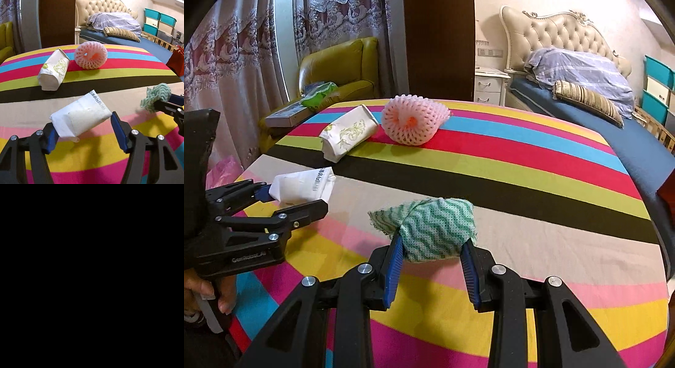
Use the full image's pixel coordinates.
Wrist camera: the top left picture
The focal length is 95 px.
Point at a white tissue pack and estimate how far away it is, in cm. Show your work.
Position in the image: (83, 114)
Edges: (70, 103), (89, 129)
Size in the image = sqrt((89 - 70)^2 + (129 - 103)^2) = 32 px
Actual size ≈ 3.5 cm
Depth = focal length * actual size / size in the image = 95 * 3.5 / 32 = 10.4 cm
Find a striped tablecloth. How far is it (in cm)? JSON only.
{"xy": [88, 161], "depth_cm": 9.7}
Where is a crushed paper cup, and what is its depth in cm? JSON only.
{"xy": [54, 71], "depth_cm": 17.0}
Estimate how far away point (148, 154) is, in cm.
9.7
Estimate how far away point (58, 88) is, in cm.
19.0
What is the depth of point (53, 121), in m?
0.09
